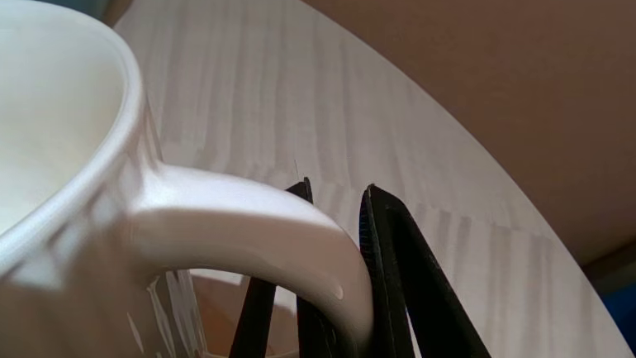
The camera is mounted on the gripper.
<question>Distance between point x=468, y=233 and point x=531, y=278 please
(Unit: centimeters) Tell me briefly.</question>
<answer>From point x=468, y=233 to point x=531, y=278 it is 3.2 cm.</answer>
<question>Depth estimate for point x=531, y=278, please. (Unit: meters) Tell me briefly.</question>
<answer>Point x=531, y=278 is at a depth of 0.225 m.</answer>
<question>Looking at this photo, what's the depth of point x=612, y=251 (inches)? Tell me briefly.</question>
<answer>The distance between the lens and point x=612, y=251 is 20.5 in.</answer>
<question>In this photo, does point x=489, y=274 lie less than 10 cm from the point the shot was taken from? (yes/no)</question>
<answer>No</answer>
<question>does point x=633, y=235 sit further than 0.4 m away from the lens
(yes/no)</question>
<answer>Yes</answer>
